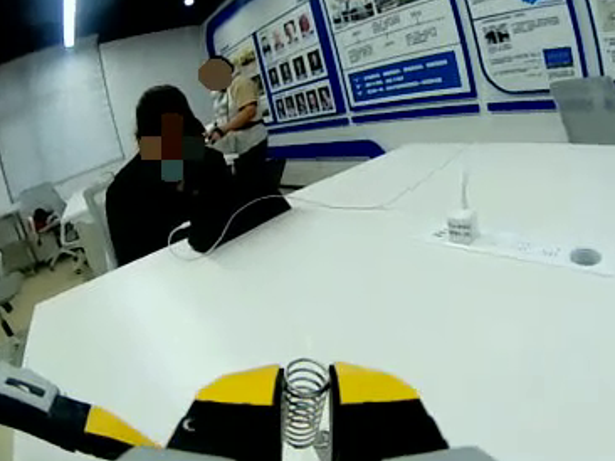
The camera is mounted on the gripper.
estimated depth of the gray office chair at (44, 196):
324.3 centimetres.
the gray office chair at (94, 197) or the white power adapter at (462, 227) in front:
The white power adapter.
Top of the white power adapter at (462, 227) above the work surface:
4.1 centimetres.
